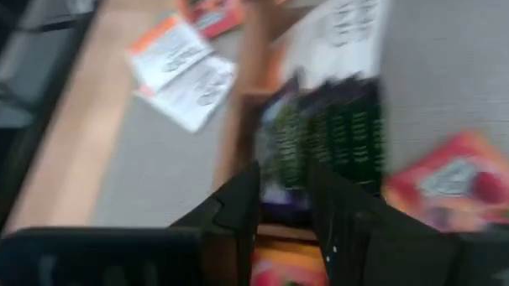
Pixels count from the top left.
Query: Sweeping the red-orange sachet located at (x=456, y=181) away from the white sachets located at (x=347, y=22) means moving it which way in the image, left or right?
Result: right
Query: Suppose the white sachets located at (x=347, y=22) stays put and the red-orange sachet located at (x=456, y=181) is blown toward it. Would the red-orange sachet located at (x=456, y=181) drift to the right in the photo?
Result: no
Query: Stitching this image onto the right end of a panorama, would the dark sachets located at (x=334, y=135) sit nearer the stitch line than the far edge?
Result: no
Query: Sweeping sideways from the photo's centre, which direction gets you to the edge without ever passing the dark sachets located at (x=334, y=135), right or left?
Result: left
